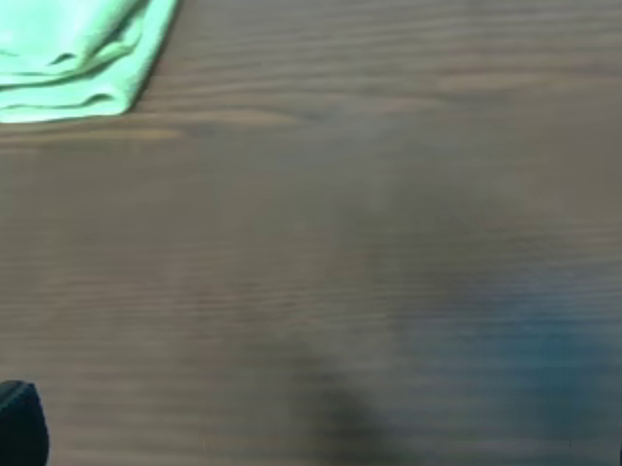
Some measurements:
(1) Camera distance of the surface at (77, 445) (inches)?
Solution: about 9.1 inches
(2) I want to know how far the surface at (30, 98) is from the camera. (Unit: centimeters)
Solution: about 33.9 centimeters
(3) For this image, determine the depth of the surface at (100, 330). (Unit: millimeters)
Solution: about 259 millimeters
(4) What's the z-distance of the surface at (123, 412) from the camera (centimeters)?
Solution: about 23.7 centimeters
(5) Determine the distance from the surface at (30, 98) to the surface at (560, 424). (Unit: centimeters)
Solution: about 29.9 centimeters
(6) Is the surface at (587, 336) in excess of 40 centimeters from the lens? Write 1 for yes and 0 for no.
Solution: 0
